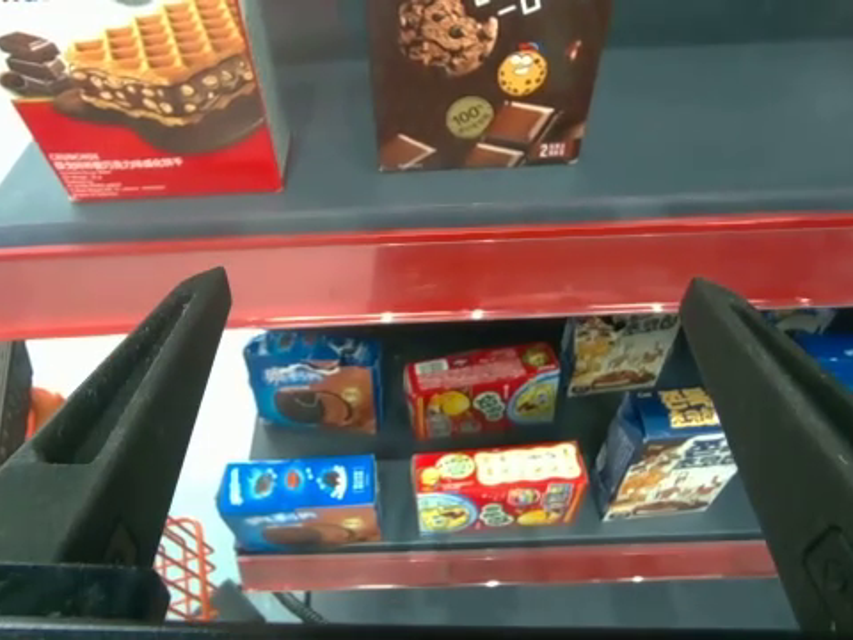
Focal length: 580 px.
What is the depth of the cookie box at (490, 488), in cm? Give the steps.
Real size: about 14.9 cm
Endpoints: (416, 495), (586, 481)
Size in the image = sqrt((586 - 416)^2 + (495 - 481)^2) = 171 px
Distance from the camera = focal length * real size / size in the image = 580 * 14.9 / 171 = 50.5 cm
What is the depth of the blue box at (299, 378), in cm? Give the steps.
Real size: about 13.3 cm
Endpoints: (249, 374), (378, 385)
Size in the image = sqrt((378 - 249)^2 + (385 - 374)^2) = 129 px
Distance from the camera = focal length * real size / size in the image = 580 * 13.3 / 129 = 59.8 cm
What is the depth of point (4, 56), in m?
0.205
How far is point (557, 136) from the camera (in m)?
0.246
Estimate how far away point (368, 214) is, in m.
0.240
